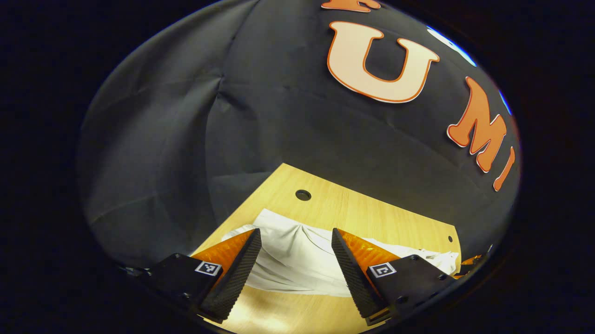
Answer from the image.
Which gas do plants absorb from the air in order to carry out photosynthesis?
Carbon dioxide

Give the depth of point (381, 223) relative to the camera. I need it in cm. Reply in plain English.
45.9 cm, roughly.

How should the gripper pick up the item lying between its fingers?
It should pinch a raised fold of the soft fabric gently and lift it slowly, so that the material neither slips nor snags.

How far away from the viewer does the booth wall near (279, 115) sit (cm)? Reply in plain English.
Roughly 46.3 cm.

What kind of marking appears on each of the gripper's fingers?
Each finger bears a small square black-and-white marker.

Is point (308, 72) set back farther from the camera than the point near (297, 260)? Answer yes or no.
yes

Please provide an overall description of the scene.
A gripper with two dark, ridged fingers is positioned over a light wooden table on which a piece of white cloth is spread. Behind the table hangs a creased black backdrop with large decorative letters in pale and orange tones. The view is a rounded wide-angle image with black corners.

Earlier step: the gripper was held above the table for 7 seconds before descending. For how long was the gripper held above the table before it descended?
It was held above the table for 7 seconds.

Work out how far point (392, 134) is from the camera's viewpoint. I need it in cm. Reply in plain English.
It's roughly 37.1 cm from the lens.

